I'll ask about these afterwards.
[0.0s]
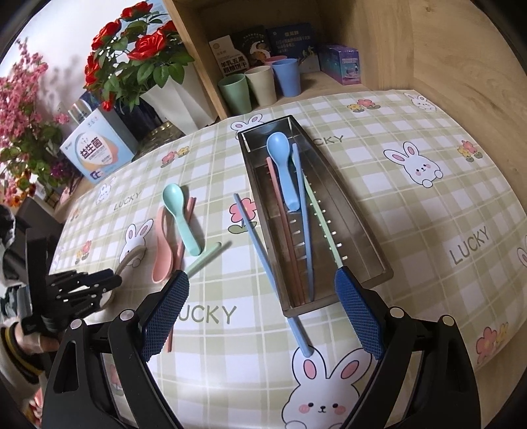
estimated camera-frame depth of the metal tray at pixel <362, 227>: 17.0 centimetres
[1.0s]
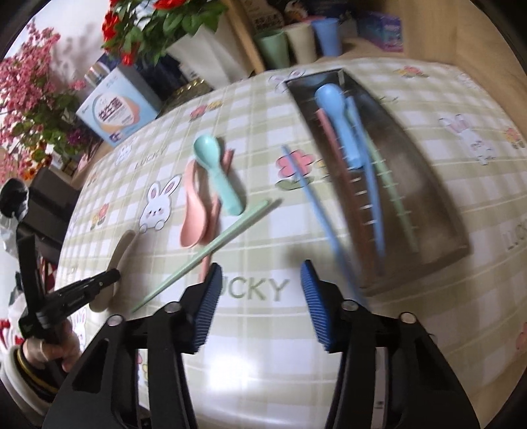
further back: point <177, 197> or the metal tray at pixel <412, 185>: point <177, 197>
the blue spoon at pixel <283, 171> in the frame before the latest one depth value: 26.4 centimetres
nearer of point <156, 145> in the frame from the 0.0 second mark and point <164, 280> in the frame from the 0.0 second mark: point <164, 280> in the frame from the 0.0 second mark
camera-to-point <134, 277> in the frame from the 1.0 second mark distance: 23.3 centimetres
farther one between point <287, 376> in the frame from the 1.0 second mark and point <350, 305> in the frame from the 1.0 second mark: point <287, 376> in the frame from the 1.0 second mark
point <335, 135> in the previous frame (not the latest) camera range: 30.9 centimetres
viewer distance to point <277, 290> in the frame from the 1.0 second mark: 16.7 centimetres
